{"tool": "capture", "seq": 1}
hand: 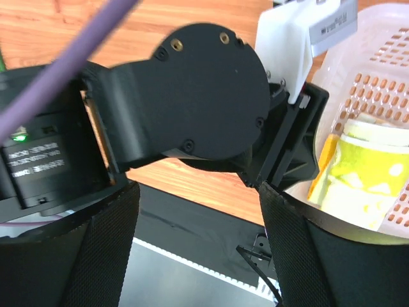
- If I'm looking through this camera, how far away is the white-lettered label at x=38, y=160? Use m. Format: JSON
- {"estimate_m": 0.127}
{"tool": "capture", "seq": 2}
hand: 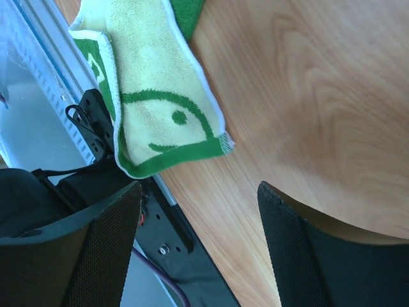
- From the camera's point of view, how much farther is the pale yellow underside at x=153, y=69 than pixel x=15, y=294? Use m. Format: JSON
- {"estimate_m": 0.131}
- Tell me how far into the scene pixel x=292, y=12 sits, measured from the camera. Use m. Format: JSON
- {"estimate_m": 0.123}
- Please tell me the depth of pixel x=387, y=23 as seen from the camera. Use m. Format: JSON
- {"estimate_m": 0.103}
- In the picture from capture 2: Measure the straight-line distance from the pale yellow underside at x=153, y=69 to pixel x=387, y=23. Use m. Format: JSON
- {"estimate_m": 0.140}
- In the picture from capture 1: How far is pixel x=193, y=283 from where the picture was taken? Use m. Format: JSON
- {"estimate_m": 0.470}
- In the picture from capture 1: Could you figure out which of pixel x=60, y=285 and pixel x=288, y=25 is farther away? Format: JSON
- {"estimate": "pixel x=288, y=25"}
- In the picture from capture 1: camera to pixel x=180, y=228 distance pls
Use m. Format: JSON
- {"estimate_m": 0.452}
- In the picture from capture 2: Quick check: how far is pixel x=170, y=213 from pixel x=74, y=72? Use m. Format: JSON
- {"estimate_m": 0.187}
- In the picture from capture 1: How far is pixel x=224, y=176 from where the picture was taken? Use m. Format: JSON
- {"estimate_m": 0.401}
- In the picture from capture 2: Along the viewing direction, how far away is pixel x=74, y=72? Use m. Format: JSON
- {"estimate_m": 0.272}
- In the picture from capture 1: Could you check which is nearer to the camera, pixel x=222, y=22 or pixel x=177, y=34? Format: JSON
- {"estimate": "pixel x=177, y=34"}
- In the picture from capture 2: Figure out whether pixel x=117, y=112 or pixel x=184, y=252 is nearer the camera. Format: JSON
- {"estimate": "pixel x=117, y=112"}
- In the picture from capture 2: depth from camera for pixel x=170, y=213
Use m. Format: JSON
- {"estimate_m": 0.253}
